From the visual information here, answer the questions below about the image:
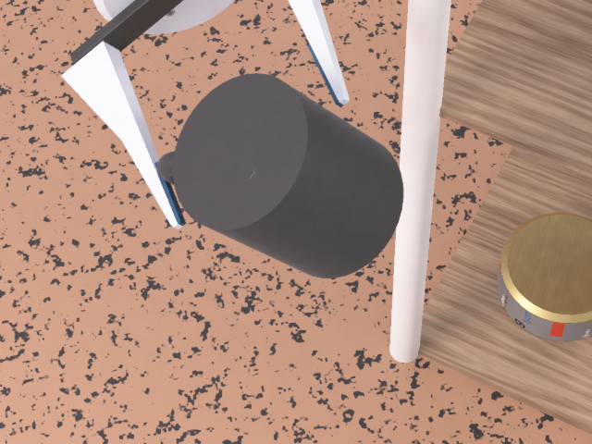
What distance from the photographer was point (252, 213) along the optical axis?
60.4 centimetres

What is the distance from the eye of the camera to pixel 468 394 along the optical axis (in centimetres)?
99.5

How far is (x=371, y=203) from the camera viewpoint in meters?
0.639

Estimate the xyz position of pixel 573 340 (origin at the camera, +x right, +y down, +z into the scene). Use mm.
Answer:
(186, 80, 1001)

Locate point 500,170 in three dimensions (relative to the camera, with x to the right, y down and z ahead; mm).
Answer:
(148, -37, 1078)

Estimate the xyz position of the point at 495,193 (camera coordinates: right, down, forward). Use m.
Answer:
(0.142, -0.020, 1.068)

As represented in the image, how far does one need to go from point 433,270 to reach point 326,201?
439 mm

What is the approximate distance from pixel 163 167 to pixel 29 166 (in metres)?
0.458

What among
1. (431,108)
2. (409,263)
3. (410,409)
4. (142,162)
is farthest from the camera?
(410,409)

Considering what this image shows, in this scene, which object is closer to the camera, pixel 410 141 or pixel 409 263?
pixel 410 141

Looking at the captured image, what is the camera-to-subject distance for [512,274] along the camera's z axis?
994 millimetres

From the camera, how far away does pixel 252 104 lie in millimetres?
620

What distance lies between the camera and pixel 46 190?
1.089 metres

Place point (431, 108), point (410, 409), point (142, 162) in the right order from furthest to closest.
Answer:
point (410, 409), point (431, 108), point (142, 162)

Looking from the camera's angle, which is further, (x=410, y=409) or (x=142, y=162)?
(x=410, y=409)

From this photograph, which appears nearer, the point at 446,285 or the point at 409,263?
the point at 409,263

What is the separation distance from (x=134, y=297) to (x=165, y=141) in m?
0.132

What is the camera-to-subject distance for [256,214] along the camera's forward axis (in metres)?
0.602

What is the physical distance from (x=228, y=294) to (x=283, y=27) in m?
0.238

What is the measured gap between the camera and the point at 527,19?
0.795 m

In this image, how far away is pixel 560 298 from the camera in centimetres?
98.4

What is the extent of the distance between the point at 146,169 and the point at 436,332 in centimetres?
37.3

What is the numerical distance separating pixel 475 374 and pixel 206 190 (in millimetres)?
422
